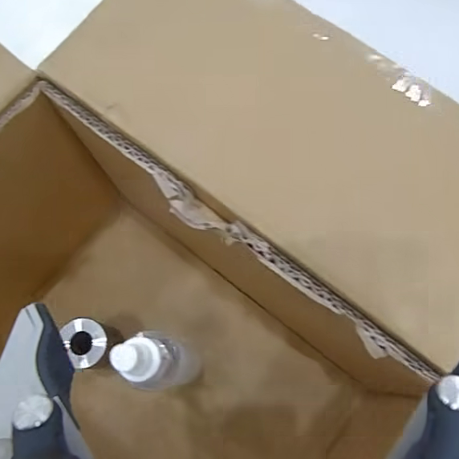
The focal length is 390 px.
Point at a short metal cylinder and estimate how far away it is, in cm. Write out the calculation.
Location: (91, 340)
Edges: (85, 317), (100, 361)
Apparent size = sqrt((100 - 85)**2 + (361 - 317)**2) = 46 px
Actual size ~ 3.6 cm
Depth = focal length * actual size / apparent size = 390 * 3.6 / 46 = 30.5 cm
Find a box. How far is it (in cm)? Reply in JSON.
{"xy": [215, 170], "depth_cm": 20.2}
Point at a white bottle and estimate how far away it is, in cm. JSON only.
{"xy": [151, 361], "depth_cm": 21.6}
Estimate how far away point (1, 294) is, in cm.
30.9
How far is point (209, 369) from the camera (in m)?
0.328
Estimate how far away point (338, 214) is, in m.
0.193
